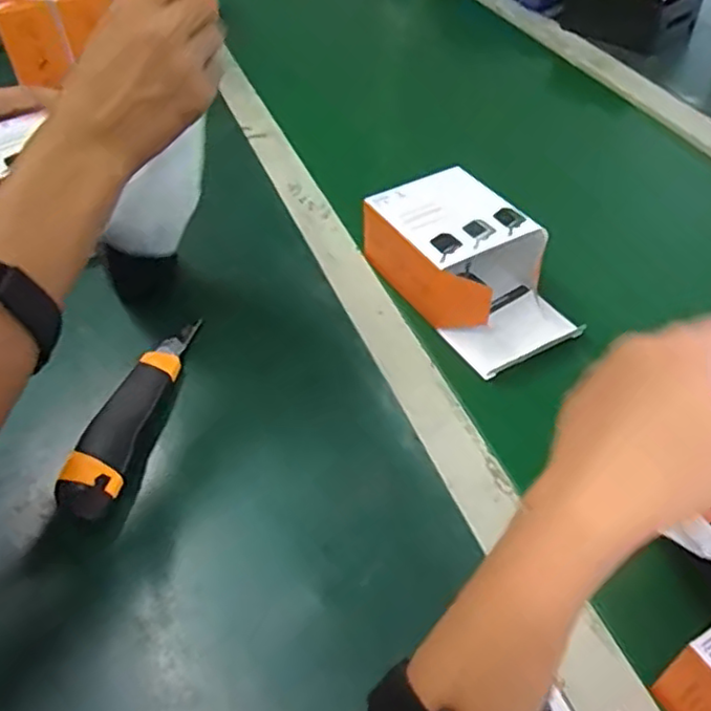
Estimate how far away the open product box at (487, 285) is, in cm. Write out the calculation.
Opposite edges: (397, 186), (554, 346)
Real size parallel to the image plane ≈ 18.3 cm
Size in pixels = √((554 - 397)² + (346 - 186)²) = 224 px
Focal length ≈ 680 px
Distance = focal length · real size / size in pixels = 680 · 18.3 / 224 = 55.6 cm
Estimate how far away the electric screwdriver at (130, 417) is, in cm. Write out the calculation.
Opposite edges: (197, 321), (83, 520)
Real size parallel to the image plane ≈ 16.1 cm
Size in pixels = √((197 - 83)² + (520 - 321)²) = 229 px
Distance = focal length · real size / size in pixels = 680 · 16.1 / 229 = 47.8 cm
